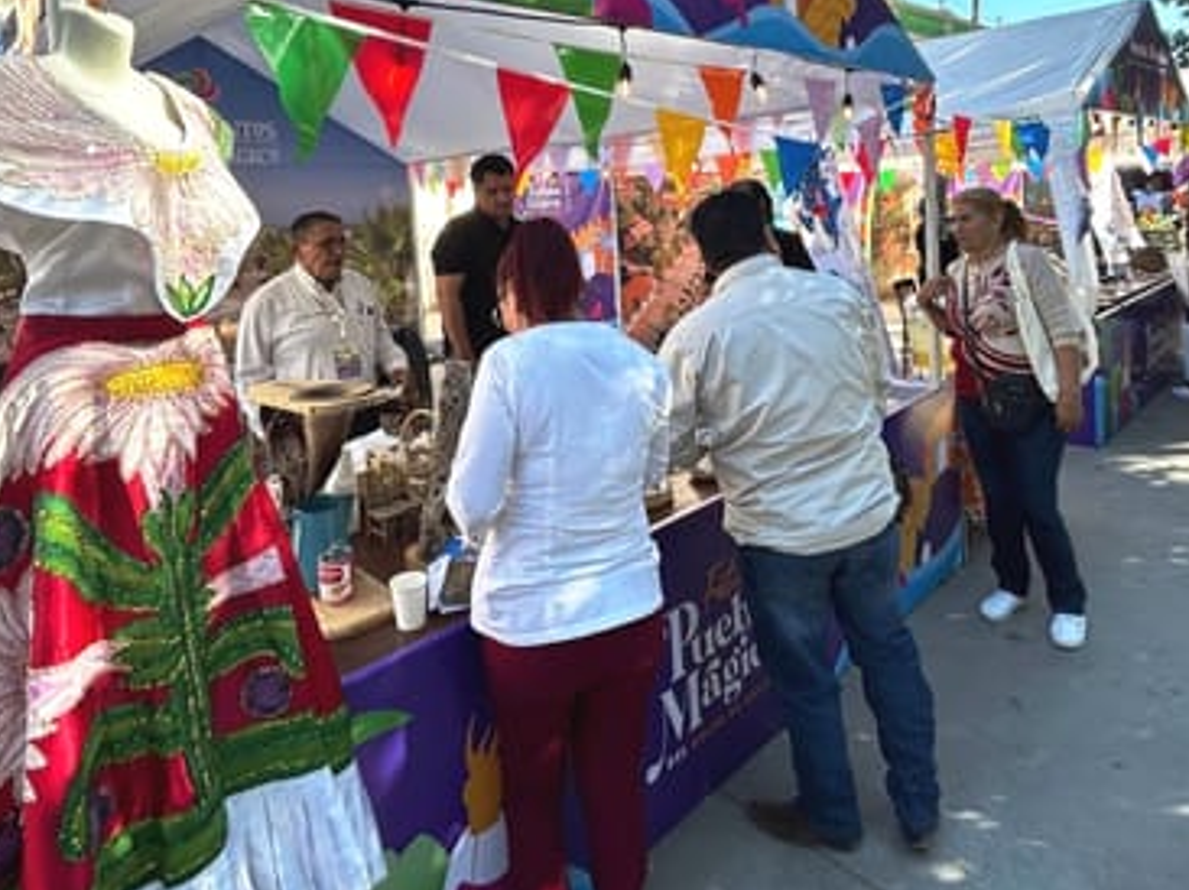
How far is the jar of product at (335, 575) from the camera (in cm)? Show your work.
Opposite edges: (334, 544), (334, 605)
Real size ≈ 13.2 cm
Apparent size = 605 − 544 = 61 px
Focal length ≈ 960 px
Distance = focal length × real size ÷ apparent size = 960 × 13.2 ÷ 61 = 207.7 cm
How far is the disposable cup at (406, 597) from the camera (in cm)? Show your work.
Opposite edges: (407, 570), (410, 632)
Real size ≈ 12.4 cm
Apparent size = √((410 − 407)² + (632 − 570)²) = 62 px
Distance = focal length × real size ÷ apparent size = 960 × 12.4 ÷ 62 = 192.0 cm
